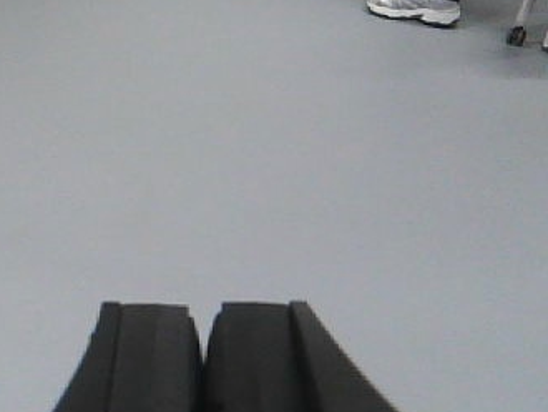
1. How far away does the spot at (14, 406) sit from the point where this was shot?
Around 4.1 ft.
2. How far away does the spot at (223, 80) sit from the point where this was shot?
Around 7.2 ft.
3. How far away does the spot at (0, 276) sit from the point where this was shot?
Around 4.8 ft.
4. How far away does the spot at (445, 68) sit from the point where this was shot?
Around 7.7 ft.
5. How far away does the spot at (160, 32) sit from the point where this was shot?
Around 7.9 ft.
